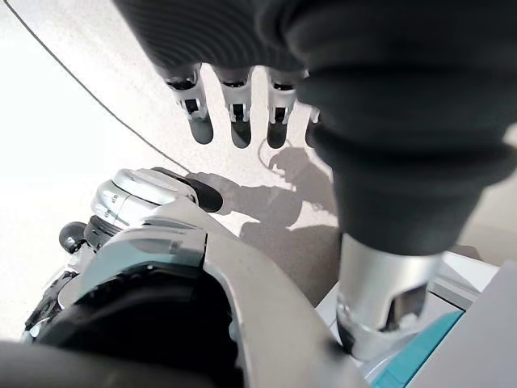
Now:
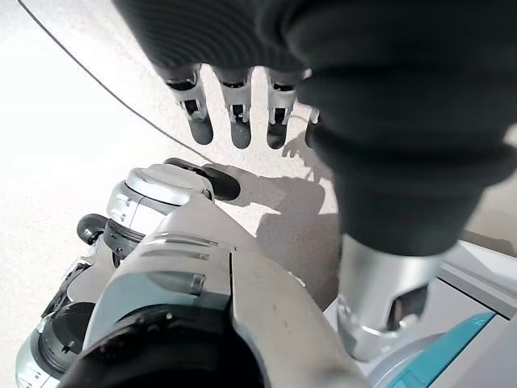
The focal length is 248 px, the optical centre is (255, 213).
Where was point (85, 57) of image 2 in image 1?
[70, 69]
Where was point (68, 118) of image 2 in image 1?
[51, 128]
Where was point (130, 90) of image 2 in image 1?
[116, 102]
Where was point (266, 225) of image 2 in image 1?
[248, 234]
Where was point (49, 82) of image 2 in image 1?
[33, 92]
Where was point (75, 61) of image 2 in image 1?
[60, 73]
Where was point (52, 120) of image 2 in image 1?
[34, 130]
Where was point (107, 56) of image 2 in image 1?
[93, 69]
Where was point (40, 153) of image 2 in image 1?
[20, 162]
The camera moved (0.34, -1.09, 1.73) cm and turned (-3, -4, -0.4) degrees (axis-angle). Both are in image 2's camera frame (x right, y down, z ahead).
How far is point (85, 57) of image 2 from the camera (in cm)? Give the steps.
In image 1: (70, 69)
Lens distortion: small
Without the rotation = (70, 69) rotated by (3, 4, 0.4) degrees = (91, 57)
Shift in x = 91 - 85 = 6 px, too small to triangulate
Depth by eye ≈ 50.8 cm
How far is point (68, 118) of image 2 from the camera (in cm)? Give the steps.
In image 1: (51, 128)
Lens distortion: small
Without the rotation = (51, 128) rotated by (3, 4, 0.4) degrees = (76, 117)
Shift in x = 76 - 68 = 8 px, too small to triangulate
Depth by eye ≈ 52.5 cm
